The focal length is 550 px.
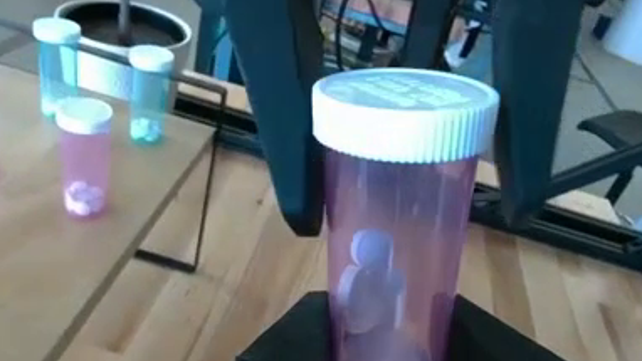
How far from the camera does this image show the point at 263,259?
20.98 inches

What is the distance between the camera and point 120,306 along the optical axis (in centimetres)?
44.4

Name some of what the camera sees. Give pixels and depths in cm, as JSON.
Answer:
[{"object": "pink medicine bottle", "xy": [389, 306], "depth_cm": 8.8}]

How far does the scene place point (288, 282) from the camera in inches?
20.19

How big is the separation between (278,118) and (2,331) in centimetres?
19.3

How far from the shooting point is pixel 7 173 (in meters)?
0.322

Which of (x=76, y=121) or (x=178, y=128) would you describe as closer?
(x=76, y=121)

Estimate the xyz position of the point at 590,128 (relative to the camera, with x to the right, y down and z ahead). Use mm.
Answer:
(924, -178, 1840)

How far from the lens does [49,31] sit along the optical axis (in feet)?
1.163

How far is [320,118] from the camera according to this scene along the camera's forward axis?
85 mm

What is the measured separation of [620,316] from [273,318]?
396 mm

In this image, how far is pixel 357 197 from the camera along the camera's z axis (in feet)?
0.275

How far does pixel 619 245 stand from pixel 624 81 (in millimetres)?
4095

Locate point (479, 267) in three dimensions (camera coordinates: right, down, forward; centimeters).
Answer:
(17.9, 9.8, 60.0)

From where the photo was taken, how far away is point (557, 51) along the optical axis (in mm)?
106

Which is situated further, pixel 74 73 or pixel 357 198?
pixel 74 73
